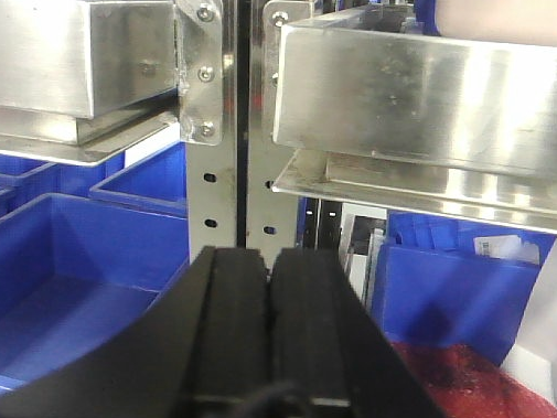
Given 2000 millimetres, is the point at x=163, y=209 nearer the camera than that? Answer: yes
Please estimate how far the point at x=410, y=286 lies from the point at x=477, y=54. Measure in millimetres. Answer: About 802 millimetres apart.
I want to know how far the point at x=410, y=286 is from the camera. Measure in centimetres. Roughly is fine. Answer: Roughly 103 centimetres.
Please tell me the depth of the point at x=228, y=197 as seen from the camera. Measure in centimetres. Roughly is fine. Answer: About 50 centimetres.
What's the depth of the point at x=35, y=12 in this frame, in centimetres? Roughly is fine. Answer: Around 31 centimetres.
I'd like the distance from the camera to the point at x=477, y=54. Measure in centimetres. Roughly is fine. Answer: About 28 centimetres from the camera.
